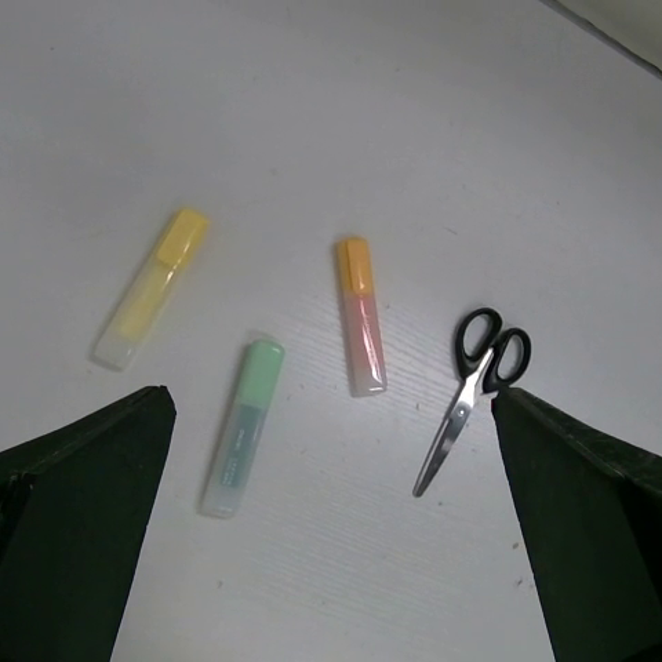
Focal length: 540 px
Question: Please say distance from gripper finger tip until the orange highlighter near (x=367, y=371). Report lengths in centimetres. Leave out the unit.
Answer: 24.5

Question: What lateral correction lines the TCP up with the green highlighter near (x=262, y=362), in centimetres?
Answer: 5.5 left

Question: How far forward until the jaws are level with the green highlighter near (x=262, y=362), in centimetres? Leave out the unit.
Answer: 13.6

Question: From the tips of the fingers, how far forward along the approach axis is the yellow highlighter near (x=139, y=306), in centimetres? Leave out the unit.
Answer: 15.7

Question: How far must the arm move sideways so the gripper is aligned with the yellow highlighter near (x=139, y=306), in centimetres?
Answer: 13.4 left

